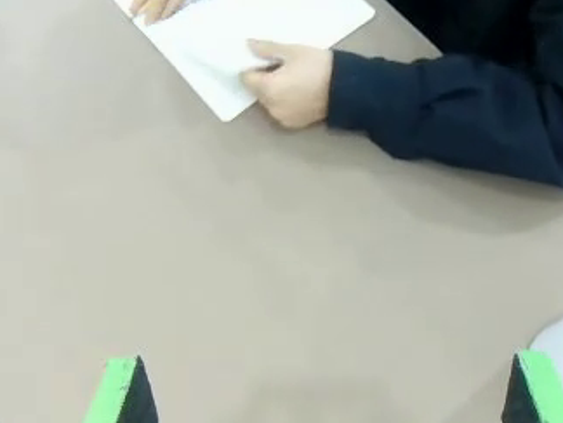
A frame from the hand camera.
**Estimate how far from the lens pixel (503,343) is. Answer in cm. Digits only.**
55.2

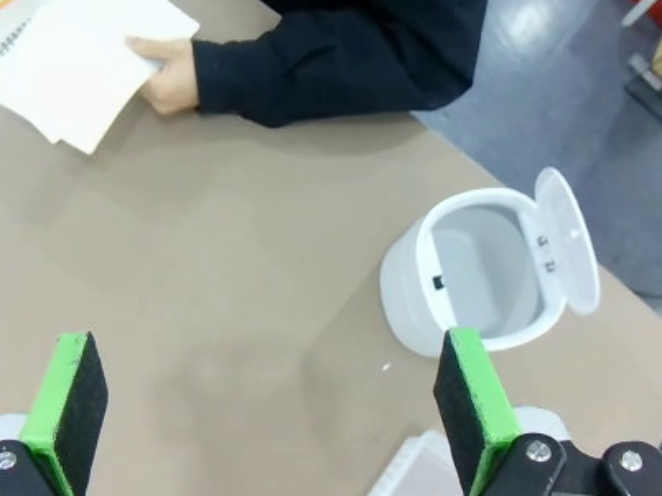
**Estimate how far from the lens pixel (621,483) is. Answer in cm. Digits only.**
8.6

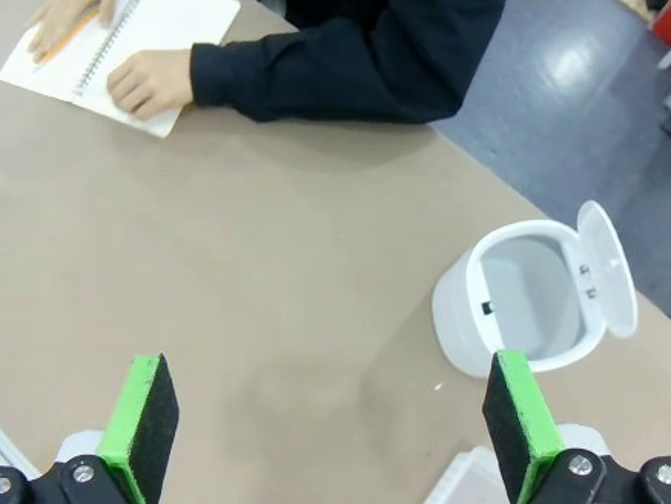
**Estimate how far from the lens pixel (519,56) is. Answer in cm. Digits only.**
176.5

